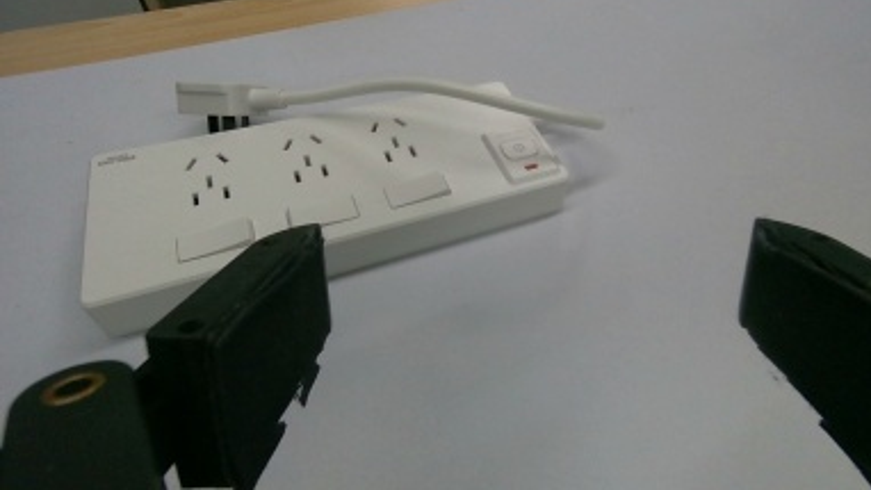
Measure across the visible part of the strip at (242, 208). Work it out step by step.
Actual size ~ 21.1 cm
Endpoints: (84, 253), (534, 127)
Size in the image = sqrt((534 - 84)**2 + (253 - 127)**2) = 467 px
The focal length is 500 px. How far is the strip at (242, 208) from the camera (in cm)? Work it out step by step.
Distance = focal length * actual size / size in the image = 500 * 21.1 / 467 = 22.6 cm
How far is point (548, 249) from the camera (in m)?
0.251
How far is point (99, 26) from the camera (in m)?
0.369
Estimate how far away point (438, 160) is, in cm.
24.8
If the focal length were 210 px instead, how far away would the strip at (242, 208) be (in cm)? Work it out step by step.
Distance = focal length * actual size / size in the image = 210 * 21.1 / 467 = 9.5 cm
